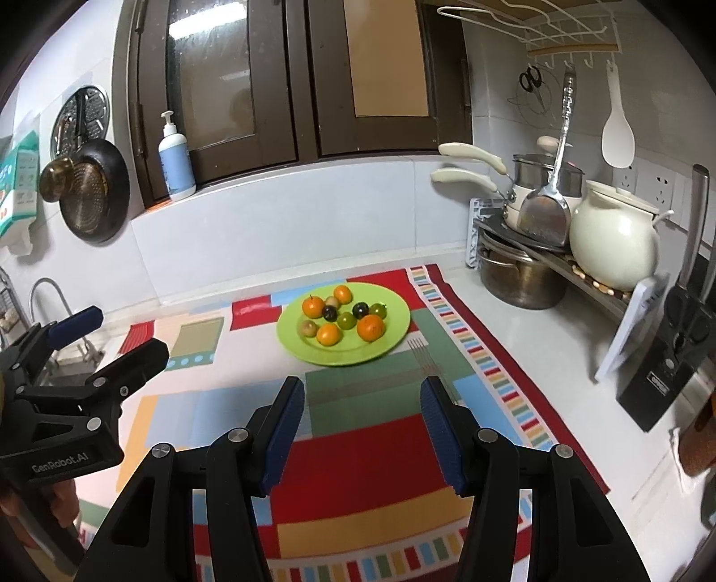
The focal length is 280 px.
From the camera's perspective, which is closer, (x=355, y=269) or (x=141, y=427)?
(x=141, y=427)

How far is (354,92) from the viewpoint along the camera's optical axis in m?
0.431

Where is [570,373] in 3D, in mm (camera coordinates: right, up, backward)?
(309, -96, -315)

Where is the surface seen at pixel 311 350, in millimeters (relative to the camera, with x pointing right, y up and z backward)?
(-74, -62, -396)

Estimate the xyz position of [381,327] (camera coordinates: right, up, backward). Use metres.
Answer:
(0.027, -0.028, -0.399)

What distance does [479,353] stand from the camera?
37.6 cm

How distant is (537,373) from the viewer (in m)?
0.328

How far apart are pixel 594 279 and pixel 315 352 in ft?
1.363

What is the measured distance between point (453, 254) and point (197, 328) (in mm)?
565

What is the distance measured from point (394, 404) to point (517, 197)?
39.8cm

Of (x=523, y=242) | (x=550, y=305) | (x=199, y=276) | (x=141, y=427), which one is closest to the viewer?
(x=141, y=427)

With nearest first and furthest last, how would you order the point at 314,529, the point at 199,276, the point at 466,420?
the point at 466,420 → the point at 314,529 → the point at 199,276

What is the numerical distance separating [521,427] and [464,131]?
59.8 centimetres

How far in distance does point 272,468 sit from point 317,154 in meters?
0.547

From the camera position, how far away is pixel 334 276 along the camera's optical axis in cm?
54.8

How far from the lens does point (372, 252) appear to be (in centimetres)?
55.6

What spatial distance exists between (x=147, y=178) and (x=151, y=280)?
0.731 feet

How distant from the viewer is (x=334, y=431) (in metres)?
0.293

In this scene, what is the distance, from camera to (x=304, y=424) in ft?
0.998

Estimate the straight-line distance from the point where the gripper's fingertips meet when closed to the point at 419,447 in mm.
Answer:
189

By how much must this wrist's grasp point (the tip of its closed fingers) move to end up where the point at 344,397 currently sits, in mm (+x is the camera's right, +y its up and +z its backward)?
(-24, -76, -206)

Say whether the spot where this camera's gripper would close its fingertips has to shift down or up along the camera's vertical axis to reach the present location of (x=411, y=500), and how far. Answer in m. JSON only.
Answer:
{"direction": "down", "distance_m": 0.149}

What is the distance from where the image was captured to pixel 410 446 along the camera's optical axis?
0.885 ft

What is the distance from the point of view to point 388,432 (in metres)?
0.287

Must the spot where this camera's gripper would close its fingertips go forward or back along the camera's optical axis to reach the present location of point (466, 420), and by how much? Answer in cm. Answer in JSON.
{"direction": "back", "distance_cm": 4.4}

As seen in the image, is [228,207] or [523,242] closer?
[523,242]

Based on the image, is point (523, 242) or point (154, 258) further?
point (154, 258)
